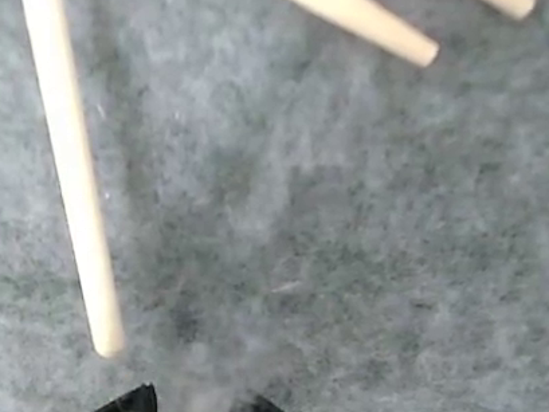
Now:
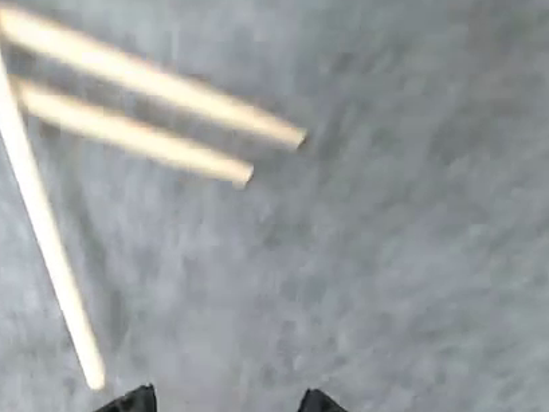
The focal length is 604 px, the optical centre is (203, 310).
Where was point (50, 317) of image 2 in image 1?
[60, 237]
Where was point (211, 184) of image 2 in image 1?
[359, 65]
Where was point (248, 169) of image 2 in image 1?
[432, 47]
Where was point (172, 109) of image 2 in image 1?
out of view
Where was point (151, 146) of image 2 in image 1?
out of view
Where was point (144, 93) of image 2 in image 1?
out of view
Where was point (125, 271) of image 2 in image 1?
[190, 187]
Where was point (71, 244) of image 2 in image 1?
[112, 130]
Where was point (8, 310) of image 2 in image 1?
out of view
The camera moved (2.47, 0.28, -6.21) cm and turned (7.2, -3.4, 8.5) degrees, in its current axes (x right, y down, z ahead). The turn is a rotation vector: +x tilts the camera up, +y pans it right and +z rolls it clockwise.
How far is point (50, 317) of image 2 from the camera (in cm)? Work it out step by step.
In image 1: (60, 237)
Lens distortion: small
Corrected for the turn = (60, 237) rotated by (-7.2, 3.4, -8.5) degrees = (94, 332)
Disparity in x = 94 - 50 = 44 px
Pixels from centre = 94 - 203 = -109 px
Depth = (focal length * move right - pixels from centre * move ahead) / disparity = (604 * 2.47 - (-109) * (-6.21)) / 44 = (1491.88 - 676.89) / 44 = 814.99 / 44 = 18.5 cm
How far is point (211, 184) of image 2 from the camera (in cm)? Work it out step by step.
In image 1: (359, 65)
Lens distortion: small
Corrected for the turn = (359, 65) rotated by (-7.2, 3.4, -8.5) degrees = (358, 124)
Disparity in x = 358 - 211 = 147 px
Pixels from centre = 358 - 203 = 155 px
Depth = (focal length * move right - pixels from centre * move ahead) / disparity = (604 * 2.47 - 155 * (-6.21)) / 147 = (1491.88 - (-962.55)) / 147 = 2454.43 / 147 = 16.7 cm
